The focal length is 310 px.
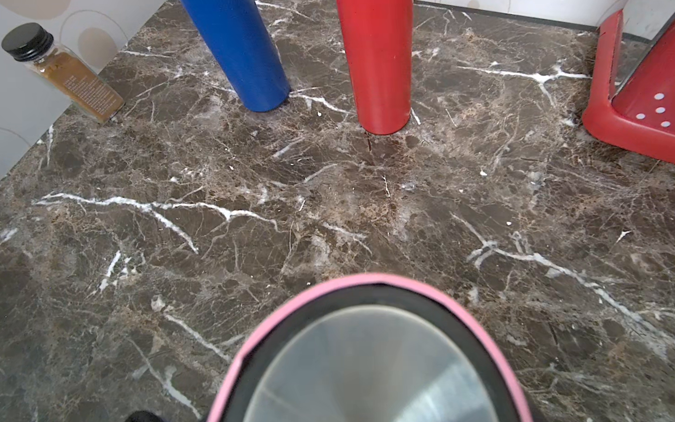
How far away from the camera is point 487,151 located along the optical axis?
12.69 inches

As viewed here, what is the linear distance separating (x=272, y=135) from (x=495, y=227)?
27.4 cm

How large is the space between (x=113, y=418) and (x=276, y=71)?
35.3 cm

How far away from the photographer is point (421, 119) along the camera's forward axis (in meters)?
0.357

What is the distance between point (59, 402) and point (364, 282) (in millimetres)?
370

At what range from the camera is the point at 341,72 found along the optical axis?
1.354 ft

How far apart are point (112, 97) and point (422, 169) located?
41.8cm

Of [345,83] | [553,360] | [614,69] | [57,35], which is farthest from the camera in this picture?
[57,35]

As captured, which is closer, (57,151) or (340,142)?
(340,142)

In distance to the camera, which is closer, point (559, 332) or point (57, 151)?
point (559, 332)

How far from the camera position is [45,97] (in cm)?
51.8

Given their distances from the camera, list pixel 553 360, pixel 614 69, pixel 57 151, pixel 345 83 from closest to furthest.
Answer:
pixel 553 360 < pixel 614 69 < pixel 345 83 < pixel 57 151

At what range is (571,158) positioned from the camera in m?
0.300

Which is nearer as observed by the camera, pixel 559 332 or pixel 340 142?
pixel 559 332

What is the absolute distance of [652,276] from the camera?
0.243m

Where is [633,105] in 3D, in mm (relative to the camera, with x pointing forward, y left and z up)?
(253, -274, 91)

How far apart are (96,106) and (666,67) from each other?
2.005 ft

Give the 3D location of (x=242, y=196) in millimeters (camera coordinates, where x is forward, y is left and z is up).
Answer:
(361, 104, 15)

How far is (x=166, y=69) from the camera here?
477mm

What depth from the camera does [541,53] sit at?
36.2 centimetres

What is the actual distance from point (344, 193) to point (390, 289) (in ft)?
0.867

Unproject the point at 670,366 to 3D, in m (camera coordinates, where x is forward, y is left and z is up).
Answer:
(0.217, -0.264, -0.115)

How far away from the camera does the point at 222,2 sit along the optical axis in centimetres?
29.3
